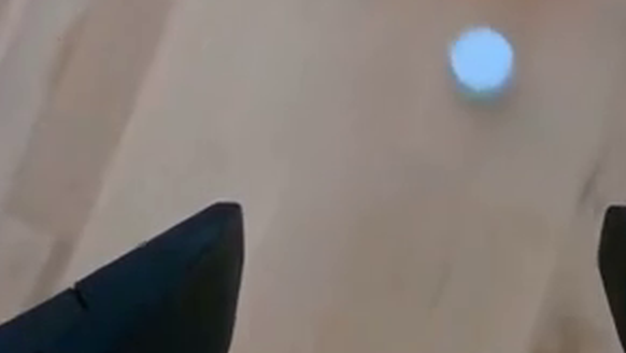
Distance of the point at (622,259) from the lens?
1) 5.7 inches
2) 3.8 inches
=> 2) 3.8 inches
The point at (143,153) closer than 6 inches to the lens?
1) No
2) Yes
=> 1) No
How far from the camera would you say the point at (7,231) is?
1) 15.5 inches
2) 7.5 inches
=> 1) 15.5 inches
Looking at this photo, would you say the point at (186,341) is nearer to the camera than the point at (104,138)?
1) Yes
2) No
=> 1) Yes
